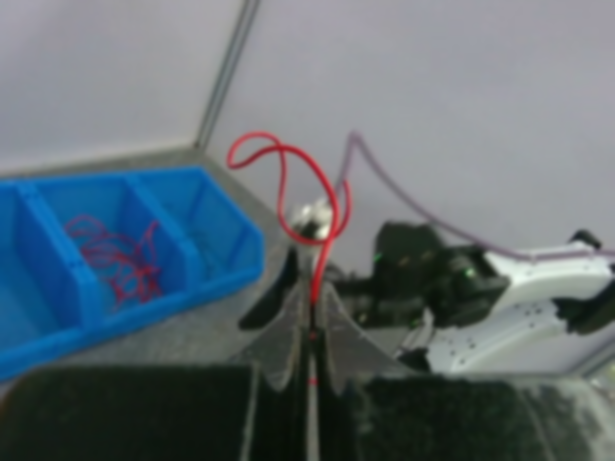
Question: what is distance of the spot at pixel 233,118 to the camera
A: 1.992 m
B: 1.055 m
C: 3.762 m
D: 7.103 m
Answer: B

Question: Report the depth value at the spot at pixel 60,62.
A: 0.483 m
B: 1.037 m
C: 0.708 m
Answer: C

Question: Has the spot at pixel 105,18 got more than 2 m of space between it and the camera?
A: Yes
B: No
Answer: B

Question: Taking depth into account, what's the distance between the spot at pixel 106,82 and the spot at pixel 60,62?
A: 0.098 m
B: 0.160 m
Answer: A

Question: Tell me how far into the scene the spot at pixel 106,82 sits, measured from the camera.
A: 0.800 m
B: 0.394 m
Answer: A

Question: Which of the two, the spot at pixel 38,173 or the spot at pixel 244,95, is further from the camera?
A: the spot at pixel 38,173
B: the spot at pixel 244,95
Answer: B

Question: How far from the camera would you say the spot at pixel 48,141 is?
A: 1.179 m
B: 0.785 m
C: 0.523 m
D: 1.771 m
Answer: B

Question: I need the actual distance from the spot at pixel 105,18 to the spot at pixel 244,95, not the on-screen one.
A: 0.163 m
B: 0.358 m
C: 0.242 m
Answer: B

